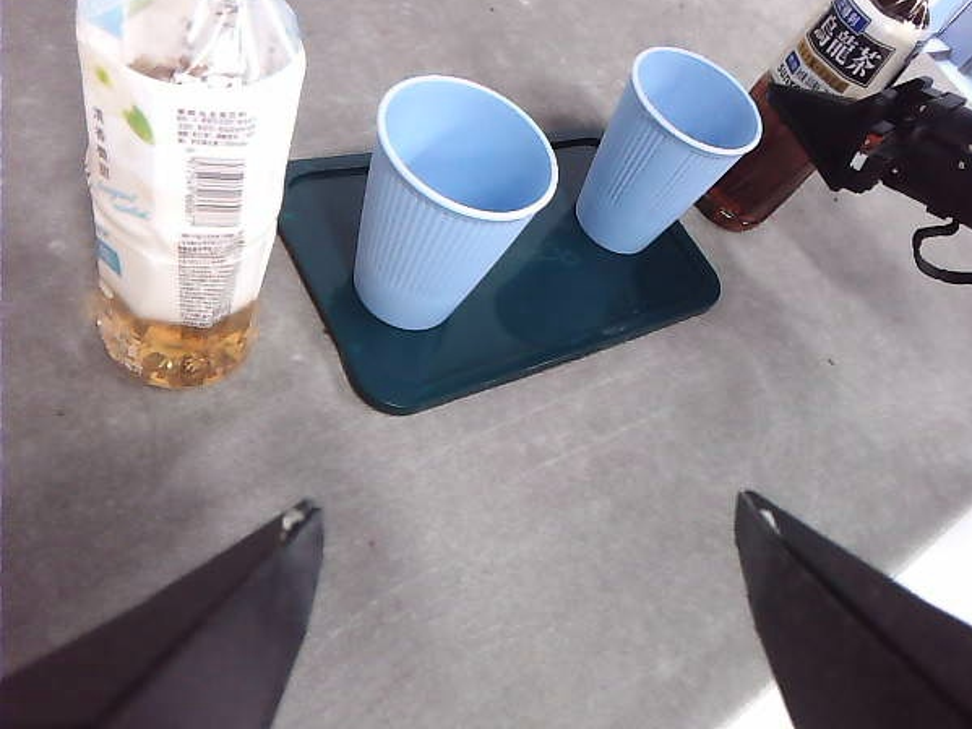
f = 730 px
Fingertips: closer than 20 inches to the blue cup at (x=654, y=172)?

yes

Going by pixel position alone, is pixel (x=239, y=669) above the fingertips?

no

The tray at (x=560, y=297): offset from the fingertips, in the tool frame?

0.7 inches right, 2.4 inches down, 12.7 inches forward

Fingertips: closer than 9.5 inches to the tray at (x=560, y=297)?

no

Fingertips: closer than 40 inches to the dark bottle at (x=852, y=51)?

yes

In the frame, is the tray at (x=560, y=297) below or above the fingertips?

above

